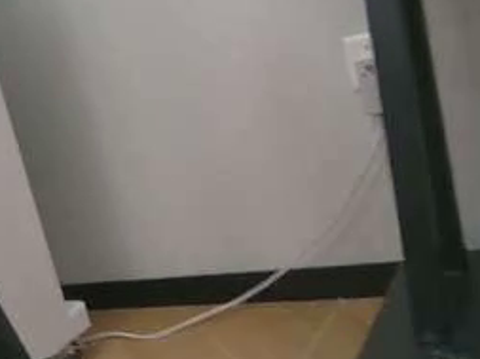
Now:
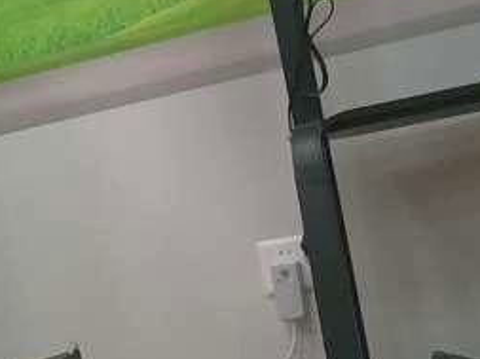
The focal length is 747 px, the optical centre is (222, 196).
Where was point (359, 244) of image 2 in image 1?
[448, 36]
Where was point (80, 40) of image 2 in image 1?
out of view
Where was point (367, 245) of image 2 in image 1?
[456, 37]
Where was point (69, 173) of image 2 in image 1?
out of view
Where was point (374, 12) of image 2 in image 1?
out of view
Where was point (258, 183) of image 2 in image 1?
out of view
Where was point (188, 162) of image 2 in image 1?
out of view
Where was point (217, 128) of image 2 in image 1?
out of view
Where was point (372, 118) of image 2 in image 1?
out of view
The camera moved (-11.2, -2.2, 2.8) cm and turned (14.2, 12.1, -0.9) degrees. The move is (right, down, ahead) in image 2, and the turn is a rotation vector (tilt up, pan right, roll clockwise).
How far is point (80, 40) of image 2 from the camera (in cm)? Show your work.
Match in image 1: out of view, so can't triangulate
Depth by eye: about 120.7 cm
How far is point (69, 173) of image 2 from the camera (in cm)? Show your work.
Match in image 1: out of view, so can't triangulate
Depth by eye: about 122.6 cm
